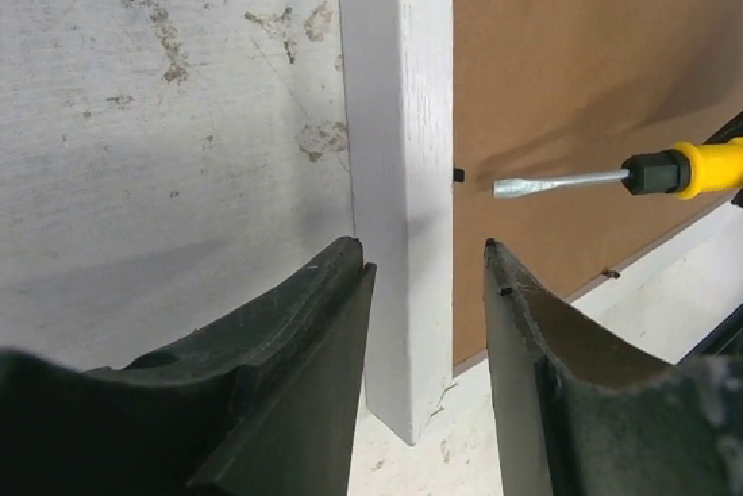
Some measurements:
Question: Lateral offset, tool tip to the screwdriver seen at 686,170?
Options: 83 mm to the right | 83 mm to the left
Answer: 83 mm to the right

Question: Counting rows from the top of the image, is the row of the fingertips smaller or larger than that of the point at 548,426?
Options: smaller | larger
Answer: smaller

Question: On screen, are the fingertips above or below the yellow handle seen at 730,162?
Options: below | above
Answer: below

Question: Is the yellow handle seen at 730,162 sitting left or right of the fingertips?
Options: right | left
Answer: right

